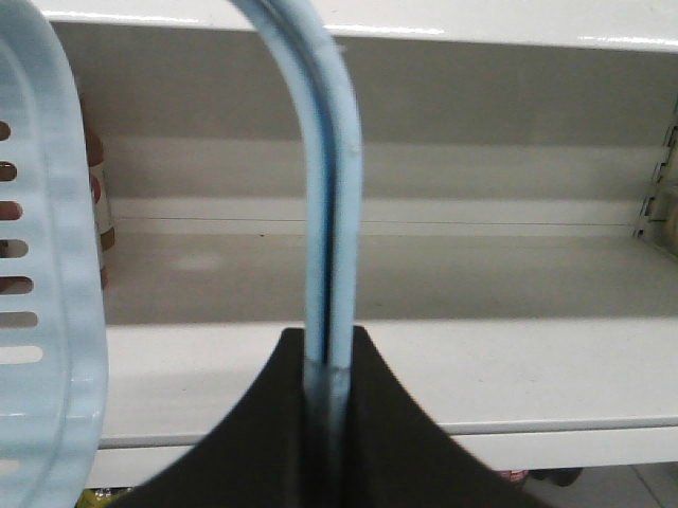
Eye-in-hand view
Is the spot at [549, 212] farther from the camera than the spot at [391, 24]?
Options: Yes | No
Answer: Yes
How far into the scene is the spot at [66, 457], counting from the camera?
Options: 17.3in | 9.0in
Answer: 9.0in
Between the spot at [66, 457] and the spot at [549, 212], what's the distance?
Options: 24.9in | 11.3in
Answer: 24.9in
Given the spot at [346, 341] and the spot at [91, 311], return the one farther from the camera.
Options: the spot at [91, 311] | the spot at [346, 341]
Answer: the spot at [91, 311]
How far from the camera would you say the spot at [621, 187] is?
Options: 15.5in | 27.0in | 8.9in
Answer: 27.0in
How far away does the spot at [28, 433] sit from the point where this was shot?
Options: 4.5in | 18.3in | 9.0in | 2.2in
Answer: 9.0in
